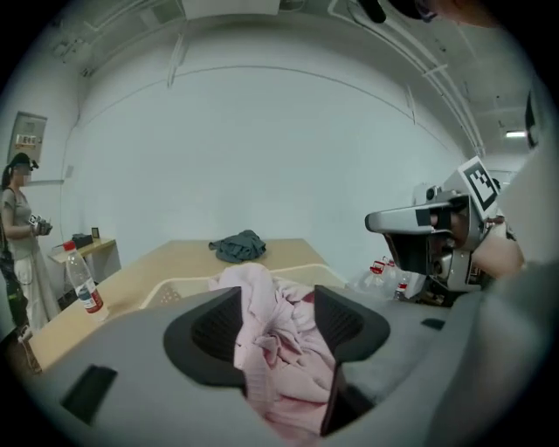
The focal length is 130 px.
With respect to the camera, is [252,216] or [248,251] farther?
[252,216]

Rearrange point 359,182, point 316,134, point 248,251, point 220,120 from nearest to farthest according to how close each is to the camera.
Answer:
point 248,251 → point 220,120 → point 316,134 → point 359,182

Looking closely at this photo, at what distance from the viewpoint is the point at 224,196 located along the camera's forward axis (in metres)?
0.92

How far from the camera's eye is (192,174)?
2.788 feet

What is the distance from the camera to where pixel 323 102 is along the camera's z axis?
2.821ft

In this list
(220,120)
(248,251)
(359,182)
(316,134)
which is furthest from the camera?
(359,182)

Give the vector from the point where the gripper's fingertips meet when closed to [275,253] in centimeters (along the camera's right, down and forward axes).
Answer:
(-3.1, 12.5, 63.7)

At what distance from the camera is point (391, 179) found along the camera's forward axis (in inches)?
43.31

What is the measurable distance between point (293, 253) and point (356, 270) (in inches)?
35.12

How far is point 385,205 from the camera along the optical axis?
114.4 centimetres

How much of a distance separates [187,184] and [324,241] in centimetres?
118.8

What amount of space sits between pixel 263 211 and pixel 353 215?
0.79 metres

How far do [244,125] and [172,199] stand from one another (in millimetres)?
792

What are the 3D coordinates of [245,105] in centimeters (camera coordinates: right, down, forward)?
(-25.5, -89.4, 79.3)

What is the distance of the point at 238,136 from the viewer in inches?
33.19

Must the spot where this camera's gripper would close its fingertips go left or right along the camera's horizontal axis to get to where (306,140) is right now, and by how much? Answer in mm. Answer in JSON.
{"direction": "right", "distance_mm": 196}

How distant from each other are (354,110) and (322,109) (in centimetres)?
34.6

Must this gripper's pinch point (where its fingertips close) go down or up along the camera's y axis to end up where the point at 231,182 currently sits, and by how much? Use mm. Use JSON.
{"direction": "up", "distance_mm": 342}

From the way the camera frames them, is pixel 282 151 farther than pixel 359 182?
No

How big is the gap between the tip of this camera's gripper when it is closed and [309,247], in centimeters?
76.8

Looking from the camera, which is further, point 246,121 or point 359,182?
point 359,182

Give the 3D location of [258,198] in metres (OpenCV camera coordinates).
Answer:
(-0.151, -0.177, 0.955)

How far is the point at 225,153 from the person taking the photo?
2.812ft

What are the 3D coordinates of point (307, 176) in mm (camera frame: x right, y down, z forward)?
(217, -352, 971)

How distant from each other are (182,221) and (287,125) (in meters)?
1.10

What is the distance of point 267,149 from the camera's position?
0.89 m

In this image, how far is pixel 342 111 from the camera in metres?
0.90
